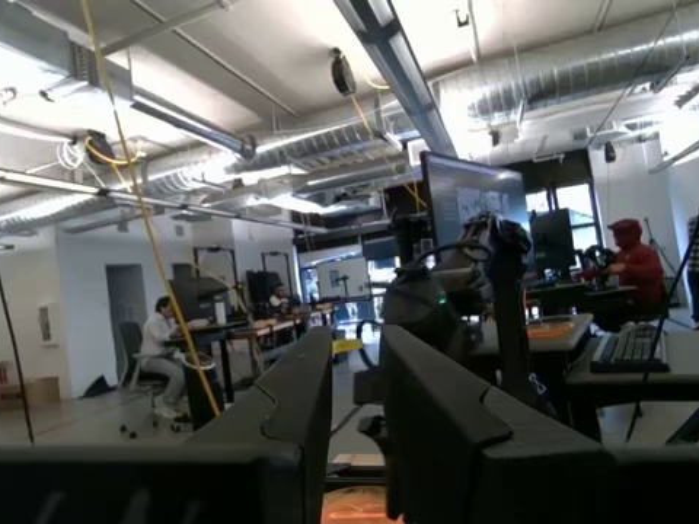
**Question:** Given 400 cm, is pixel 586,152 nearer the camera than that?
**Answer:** No.

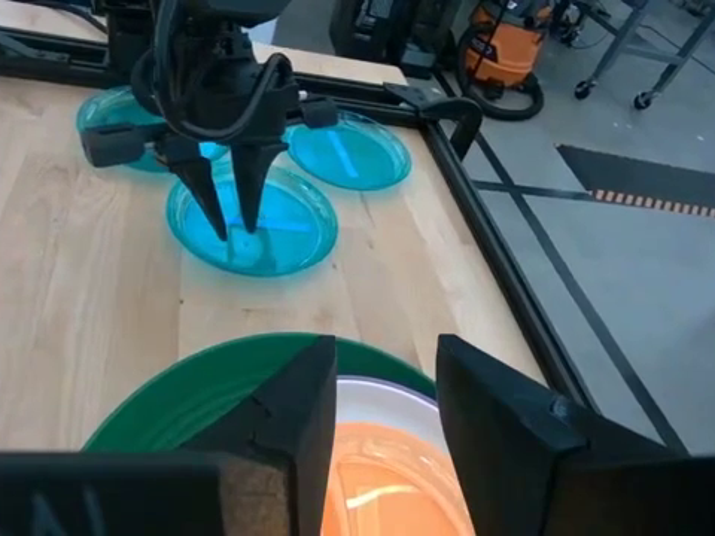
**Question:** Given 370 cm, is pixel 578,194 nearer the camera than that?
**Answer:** Yes.

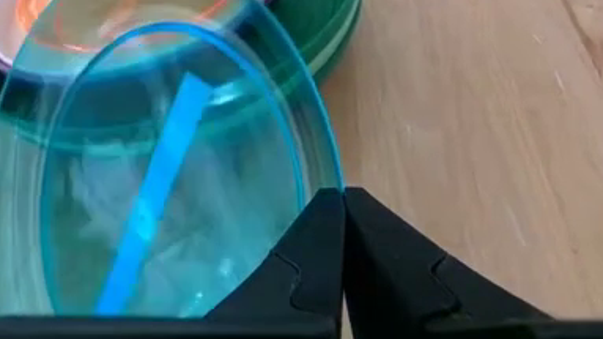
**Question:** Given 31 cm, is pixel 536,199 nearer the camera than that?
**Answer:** Yes.

